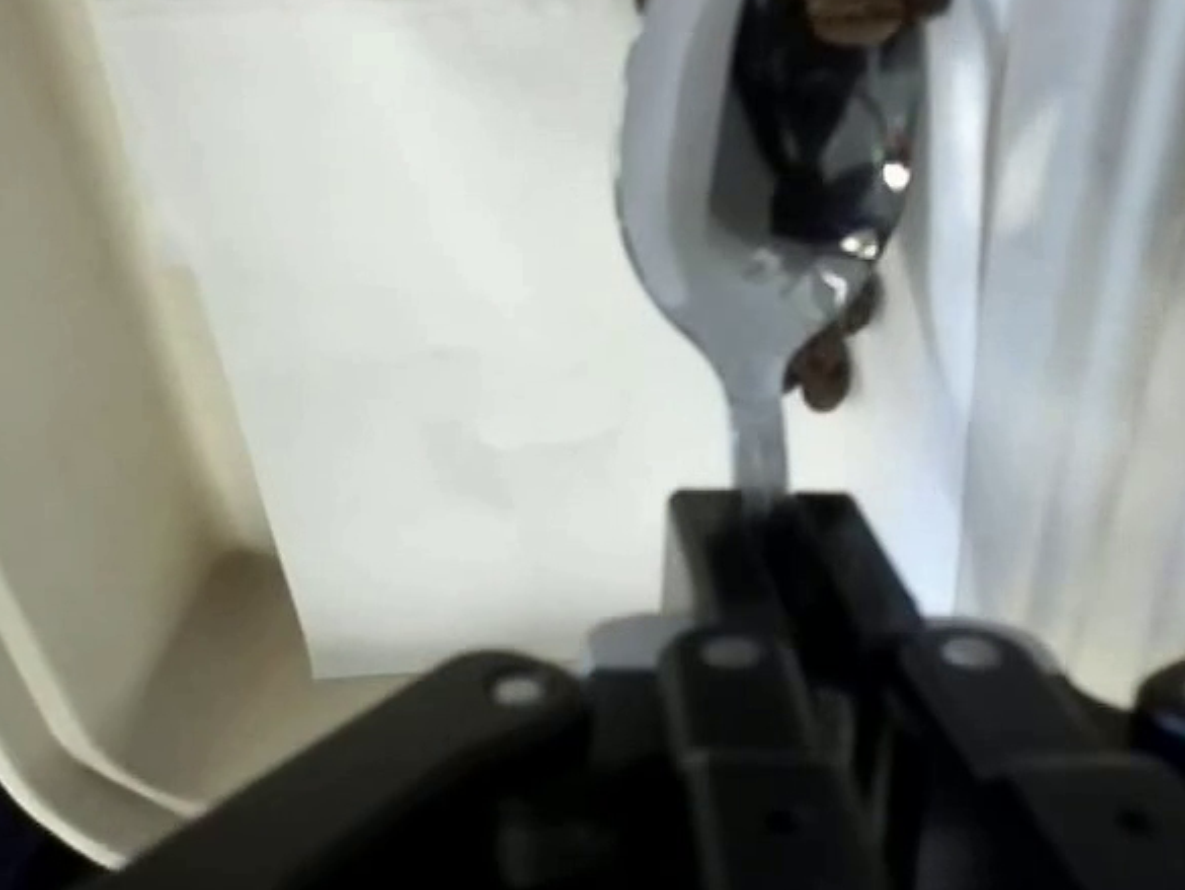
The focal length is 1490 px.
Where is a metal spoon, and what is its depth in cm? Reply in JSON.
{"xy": [766, 151], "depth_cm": 16.2}
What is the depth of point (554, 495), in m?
0.233
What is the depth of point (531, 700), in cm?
11.7
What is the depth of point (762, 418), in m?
0.167
